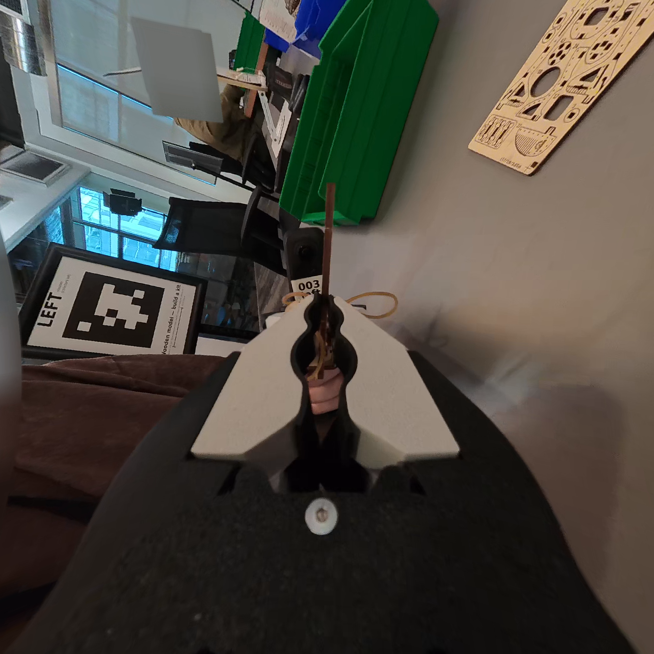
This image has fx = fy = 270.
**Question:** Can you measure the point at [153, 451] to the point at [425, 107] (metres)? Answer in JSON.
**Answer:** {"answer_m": 0.468}

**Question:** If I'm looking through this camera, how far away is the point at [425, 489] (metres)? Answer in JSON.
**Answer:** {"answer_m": 0.057}

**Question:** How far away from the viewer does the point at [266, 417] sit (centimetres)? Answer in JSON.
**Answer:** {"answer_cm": 7.2}

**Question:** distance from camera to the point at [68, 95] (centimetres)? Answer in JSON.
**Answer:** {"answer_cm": 365.6}

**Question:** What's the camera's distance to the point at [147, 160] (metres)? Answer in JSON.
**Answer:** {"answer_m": 4.282}

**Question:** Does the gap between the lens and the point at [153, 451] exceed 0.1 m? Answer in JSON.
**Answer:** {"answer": false}

